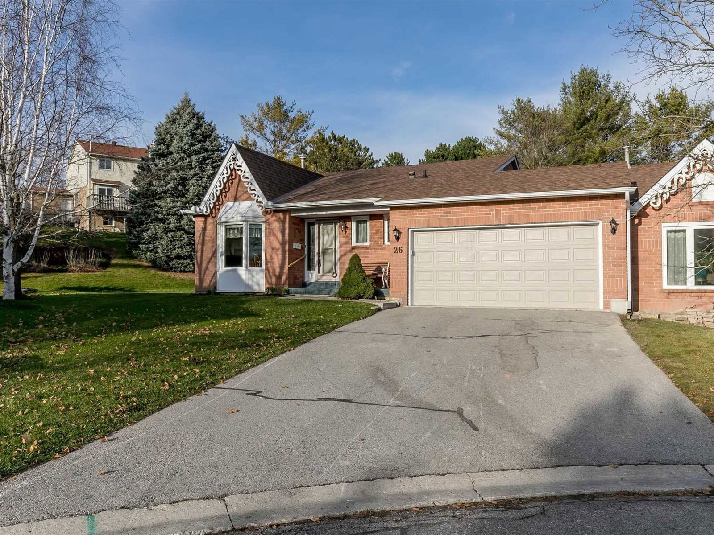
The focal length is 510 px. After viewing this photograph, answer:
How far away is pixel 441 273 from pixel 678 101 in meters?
8.74

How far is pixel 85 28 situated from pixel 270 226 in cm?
757

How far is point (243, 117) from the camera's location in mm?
38250

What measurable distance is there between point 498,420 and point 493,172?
13254 millimetres

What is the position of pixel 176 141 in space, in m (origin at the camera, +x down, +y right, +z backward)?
(-7.15, -10.27, -29.17)

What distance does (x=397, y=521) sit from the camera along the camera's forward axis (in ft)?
11.2

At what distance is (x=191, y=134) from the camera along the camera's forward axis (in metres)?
29.3

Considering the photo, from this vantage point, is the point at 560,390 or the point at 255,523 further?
the point at 560,390

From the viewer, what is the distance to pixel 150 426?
5055 millimetres

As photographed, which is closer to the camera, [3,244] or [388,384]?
[388,384]

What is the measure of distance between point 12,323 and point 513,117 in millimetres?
32764

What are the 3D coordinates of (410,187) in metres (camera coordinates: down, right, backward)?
(-2.54, 1.70, -16.33)

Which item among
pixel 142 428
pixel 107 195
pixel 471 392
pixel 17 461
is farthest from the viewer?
pixel 107 195

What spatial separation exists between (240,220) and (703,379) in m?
14.1

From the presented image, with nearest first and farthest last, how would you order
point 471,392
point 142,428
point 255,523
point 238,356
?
point 255,523 < point 142,428 < point 471,392 < point 238,356

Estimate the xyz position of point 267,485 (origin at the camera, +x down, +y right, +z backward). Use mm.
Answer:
(1646, -679, -3869)

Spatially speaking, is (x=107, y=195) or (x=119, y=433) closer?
(x=119, y=433)

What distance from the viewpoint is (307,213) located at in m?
16.9

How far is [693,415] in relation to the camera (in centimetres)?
531

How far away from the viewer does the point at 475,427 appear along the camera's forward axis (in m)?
5.06

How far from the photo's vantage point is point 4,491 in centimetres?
375

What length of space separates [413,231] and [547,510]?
37.0ft

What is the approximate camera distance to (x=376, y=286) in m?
16.5
